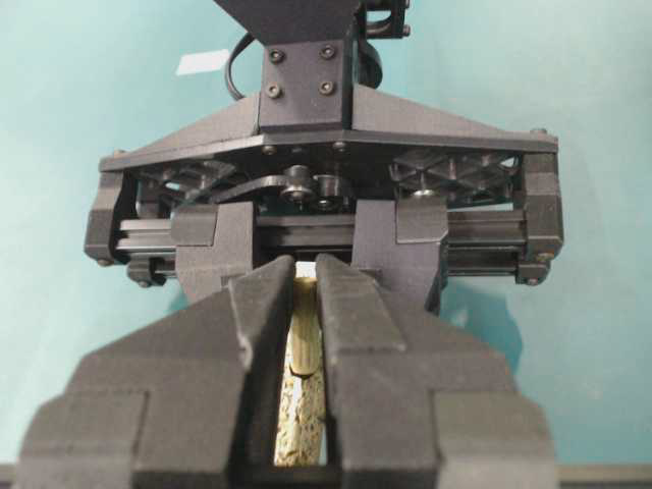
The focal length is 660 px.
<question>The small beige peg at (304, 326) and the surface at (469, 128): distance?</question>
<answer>About 0.088 metres</answer>
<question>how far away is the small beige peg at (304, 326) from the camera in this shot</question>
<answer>About 0.147 metres</answer>
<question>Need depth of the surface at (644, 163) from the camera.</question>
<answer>About 0.290 metres</answer>
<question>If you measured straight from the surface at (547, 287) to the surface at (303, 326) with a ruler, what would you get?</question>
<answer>About 0.140 metres</answer>
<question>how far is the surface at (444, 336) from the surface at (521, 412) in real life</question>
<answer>About 0.020 metres</answer>
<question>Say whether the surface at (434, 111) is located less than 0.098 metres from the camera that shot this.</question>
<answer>No</answer>
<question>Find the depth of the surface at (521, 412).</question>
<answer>About 0.078 metres</answer>
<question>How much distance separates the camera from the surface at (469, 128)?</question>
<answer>About 0.197 metres</answer>
